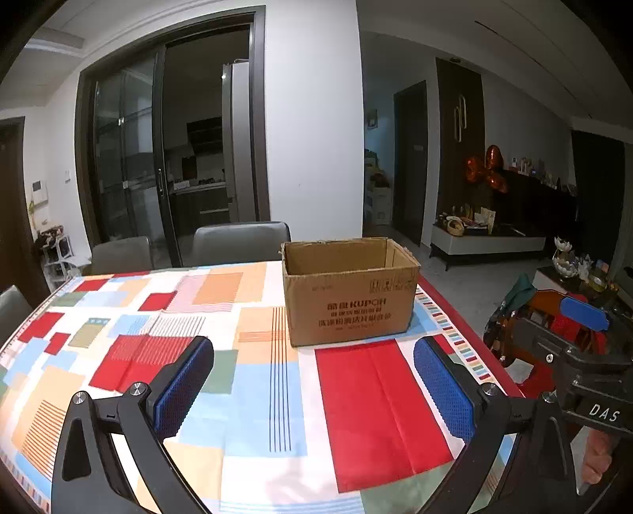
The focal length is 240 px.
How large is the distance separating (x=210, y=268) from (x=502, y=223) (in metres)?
3.179

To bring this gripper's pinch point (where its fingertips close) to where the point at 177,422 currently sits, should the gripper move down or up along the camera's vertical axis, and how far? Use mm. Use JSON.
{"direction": "down", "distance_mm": 23}

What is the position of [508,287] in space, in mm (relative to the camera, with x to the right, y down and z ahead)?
(1952, 187, 1862)

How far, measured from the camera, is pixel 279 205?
1.443 m

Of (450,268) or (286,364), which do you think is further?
(450,268)

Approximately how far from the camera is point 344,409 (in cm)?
30.9

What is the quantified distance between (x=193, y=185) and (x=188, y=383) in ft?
11.942

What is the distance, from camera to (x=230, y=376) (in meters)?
0.365

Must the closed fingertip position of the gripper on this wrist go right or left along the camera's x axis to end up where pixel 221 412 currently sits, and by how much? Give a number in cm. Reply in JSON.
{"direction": "left", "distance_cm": 13.7}

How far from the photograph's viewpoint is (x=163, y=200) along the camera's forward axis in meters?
1.399

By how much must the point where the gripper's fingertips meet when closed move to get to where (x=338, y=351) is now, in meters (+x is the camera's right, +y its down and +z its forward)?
(0.045, 0.114, 0.289)

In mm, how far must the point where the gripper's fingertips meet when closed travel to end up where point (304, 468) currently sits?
232

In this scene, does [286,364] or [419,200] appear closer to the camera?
[286,364]

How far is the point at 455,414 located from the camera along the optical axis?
6.6 cm

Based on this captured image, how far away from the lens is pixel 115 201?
1345 millimetres

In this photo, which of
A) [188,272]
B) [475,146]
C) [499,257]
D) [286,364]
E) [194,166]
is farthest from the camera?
[194,166]

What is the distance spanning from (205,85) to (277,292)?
3641mm

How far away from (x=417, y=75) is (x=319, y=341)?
318.2 centimetres

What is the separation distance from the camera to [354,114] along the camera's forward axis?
1234 mm

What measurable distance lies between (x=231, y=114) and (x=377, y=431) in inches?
70.61

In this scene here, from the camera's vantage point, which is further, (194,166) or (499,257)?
(194,166)

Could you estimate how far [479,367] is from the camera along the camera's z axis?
340 millimetres

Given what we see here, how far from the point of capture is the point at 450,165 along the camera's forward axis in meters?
2.108

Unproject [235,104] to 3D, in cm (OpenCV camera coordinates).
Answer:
(-52.2, -109.3, 129.2)

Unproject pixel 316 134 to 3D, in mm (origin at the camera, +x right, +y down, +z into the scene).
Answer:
(16, -791, 1273)

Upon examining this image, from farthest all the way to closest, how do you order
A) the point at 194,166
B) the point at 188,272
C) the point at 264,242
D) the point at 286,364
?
the point at 194,166 > the point at 264,242 > the point at 188,272 > the point at 286,364

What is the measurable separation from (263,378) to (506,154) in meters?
3.364
